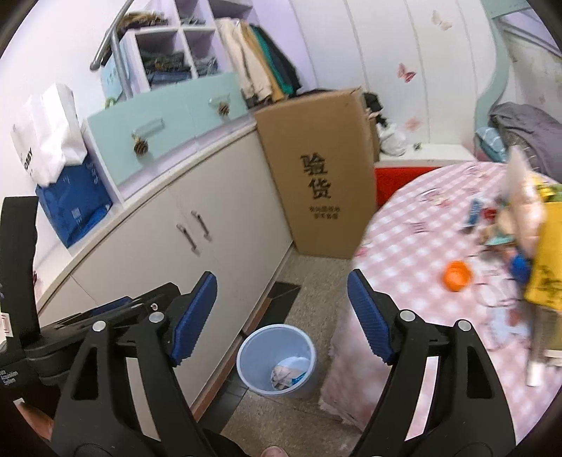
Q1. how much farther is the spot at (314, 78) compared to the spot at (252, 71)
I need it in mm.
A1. 329

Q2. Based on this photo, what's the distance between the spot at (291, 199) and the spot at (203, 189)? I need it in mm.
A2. 473

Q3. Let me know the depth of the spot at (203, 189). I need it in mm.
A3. 679

